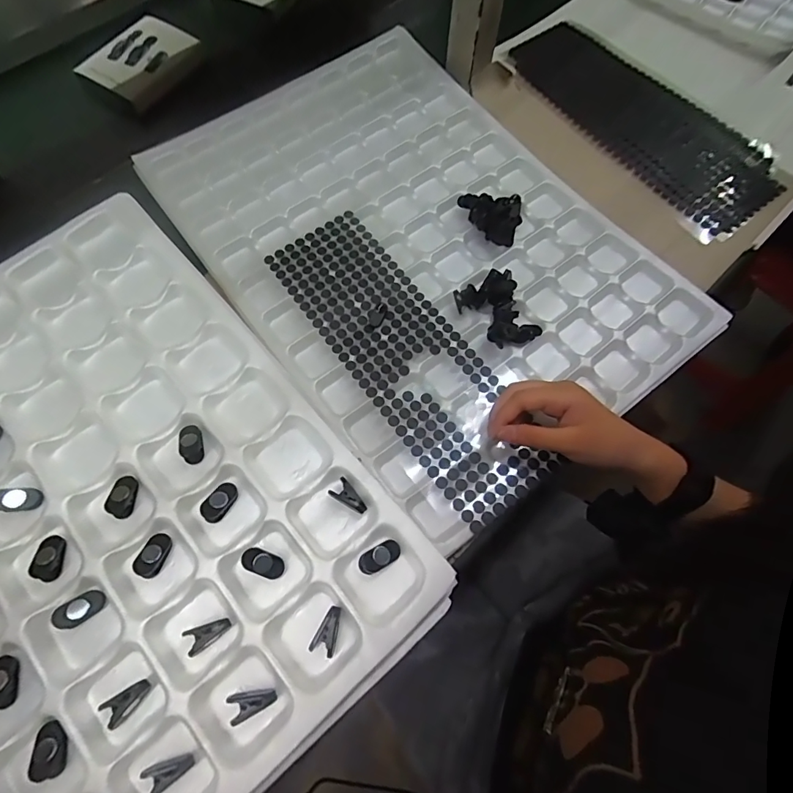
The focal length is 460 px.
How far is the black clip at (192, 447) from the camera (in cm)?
27.5
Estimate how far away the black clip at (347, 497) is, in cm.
26.1
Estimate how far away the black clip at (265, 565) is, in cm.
24.8
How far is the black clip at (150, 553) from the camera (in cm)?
25.1
